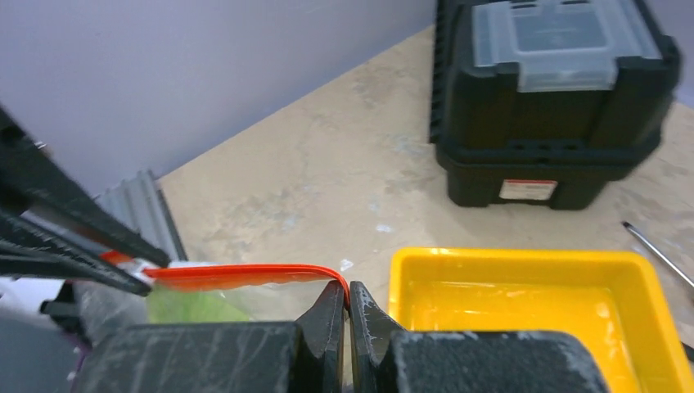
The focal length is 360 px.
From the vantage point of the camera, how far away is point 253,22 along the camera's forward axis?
22.12 inches

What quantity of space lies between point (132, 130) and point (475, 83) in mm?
533

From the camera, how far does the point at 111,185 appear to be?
61.0 cm

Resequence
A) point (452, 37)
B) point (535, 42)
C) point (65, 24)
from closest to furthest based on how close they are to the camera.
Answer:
1. point (535, 42)
2. point (452, 37)
3. point (65, 24)

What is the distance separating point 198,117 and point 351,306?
0.599 metres

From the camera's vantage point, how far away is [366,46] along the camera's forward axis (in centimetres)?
70.1

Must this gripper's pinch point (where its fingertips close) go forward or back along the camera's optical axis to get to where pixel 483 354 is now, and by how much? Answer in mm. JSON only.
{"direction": "back", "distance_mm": 115}

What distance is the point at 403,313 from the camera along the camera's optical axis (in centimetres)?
37.5

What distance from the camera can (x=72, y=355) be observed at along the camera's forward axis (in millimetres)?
446

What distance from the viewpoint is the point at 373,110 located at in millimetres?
610

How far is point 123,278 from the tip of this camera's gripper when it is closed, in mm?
105

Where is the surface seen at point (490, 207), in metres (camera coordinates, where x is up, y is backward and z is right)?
(-0.009, -0.466, 0.180)

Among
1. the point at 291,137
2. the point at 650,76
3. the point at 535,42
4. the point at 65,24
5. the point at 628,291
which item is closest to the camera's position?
the point at 650,76

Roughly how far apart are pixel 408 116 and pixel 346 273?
0.934 feet

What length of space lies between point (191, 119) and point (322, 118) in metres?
0.225

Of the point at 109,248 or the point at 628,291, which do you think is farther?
the point at 628,291

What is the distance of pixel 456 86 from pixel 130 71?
0.468 metres

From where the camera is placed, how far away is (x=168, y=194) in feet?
1.931

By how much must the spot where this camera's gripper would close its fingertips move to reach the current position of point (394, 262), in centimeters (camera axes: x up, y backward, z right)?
(-3.0, -23.5, 4.6)

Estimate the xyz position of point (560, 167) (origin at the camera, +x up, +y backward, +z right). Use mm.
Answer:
(34, -356, 209)

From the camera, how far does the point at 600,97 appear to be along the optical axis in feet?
0.978

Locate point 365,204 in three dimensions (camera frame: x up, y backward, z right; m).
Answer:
(-0.005, -0.505, 0.017)

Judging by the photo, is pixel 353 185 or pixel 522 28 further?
pixel 353 185

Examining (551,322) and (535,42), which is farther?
(551,322)

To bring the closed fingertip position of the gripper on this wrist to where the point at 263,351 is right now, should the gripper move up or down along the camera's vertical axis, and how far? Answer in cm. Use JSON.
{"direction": "up", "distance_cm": 2.3}

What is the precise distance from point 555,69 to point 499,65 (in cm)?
4.4

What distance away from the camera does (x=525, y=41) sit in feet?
1.051
